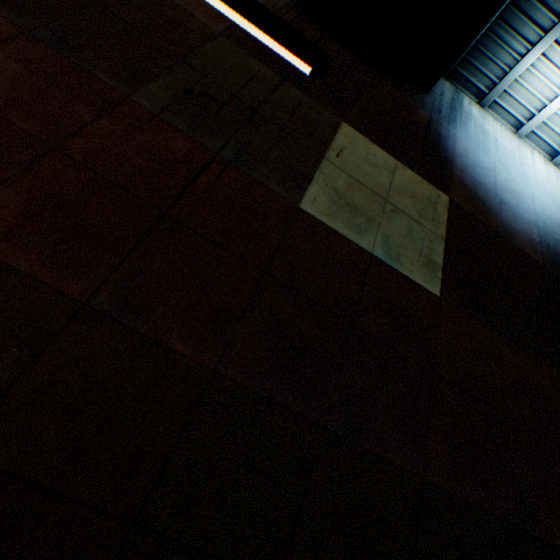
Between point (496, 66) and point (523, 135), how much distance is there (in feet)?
8.20

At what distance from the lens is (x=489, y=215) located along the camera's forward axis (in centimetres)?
783

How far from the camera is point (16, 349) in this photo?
3.00m

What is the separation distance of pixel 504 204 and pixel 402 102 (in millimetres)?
3853

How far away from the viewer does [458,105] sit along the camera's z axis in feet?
33.7

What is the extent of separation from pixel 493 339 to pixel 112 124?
7.17 metres

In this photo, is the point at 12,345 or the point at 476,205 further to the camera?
the point at 476,205

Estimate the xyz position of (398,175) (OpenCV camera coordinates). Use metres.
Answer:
(2.60, -2.28, 6.98)

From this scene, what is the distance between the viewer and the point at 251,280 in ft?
14.1

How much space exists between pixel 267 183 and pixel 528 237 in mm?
7259

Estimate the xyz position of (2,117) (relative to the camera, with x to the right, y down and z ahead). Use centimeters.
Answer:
(-332, -195, 402)

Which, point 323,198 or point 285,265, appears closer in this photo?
point 285,265

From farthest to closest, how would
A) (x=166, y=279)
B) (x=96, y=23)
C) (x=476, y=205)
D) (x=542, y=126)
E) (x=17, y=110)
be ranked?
1. (x=542, y=126)
2. (x=476, y=205)
3. (x=96, y=23)
4. (x=17, y=110)
5. (x=166, y=279)

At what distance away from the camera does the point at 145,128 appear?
4.80m

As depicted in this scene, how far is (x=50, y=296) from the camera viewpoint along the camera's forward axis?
3309 mm

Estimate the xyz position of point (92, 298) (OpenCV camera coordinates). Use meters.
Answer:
(-1.99, 0.21, 3.45)

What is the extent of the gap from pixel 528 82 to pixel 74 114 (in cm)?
1301

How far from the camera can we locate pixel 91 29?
208 inches

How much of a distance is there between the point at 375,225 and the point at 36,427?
5484 millimetres

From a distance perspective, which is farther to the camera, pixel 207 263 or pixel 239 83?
pixel 239 83

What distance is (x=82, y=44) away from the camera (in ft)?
16.6

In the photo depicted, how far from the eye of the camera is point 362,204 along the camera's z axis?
19.8 ft

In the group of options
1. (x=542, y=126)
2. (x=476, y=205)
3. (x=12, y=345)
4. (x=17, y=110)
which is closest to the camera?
(x=12, y=345)
